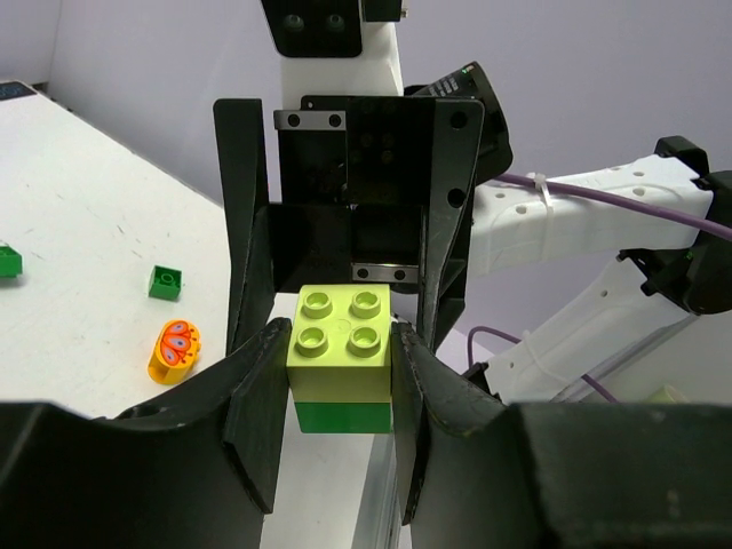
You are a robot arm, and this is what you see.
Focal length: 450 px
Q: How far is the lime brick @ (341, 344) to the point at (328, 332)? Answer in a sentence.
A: Taking depth into account, the lime brick @ (341, 344) and the point at (328, 332) are 0.7 centimetres apart.
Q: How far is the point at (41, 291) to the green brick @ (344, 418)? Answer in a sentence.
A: Taking depth into account, the point at (41, 291) and the green brick @ (344, 418) are 43.9 centimetres apart.
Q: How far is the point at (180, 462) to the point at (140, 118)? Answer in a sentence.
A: Taking depth into account, the point at (180, 462) and the point at (140, 118) are 80.5 centimetres apart.
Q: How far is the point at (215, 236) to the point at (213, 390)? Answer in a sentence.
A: Taking depth into account, the point at (215, 236) and the point at (213, 390) are 61.0 centimetres apart.
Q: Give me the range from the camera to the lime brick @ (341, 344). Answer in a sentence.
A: In camera coordinates, the lime brick @ (341, 344) has a depth of 13.8 centimetres.
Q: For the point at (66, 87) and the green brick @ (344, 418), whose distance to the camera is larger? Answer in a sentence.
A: Between the point at (66, 87) and the green brick @ (344, 418), the more distant from the lens is the point at (66, 87).
